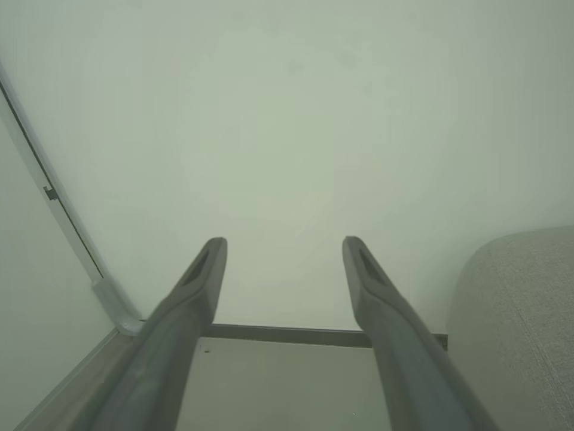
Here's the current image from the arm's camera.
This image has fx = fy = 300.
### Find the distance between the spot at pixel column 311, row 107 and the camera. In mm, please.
491 millimetres

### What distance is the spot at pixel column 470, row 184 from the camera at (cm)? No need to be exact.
46 centimetres

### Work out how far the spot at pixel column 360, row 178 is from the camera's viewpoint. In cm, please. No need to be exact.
52 centimetres

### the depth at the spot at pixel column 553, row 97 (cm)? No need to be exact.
38 centimetres

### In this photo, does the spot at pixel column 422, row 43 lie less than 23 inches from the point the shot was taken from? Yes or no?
Yes

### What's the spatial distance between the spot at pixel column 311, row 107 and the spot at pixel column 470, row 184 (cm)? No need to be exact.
29 centimetres

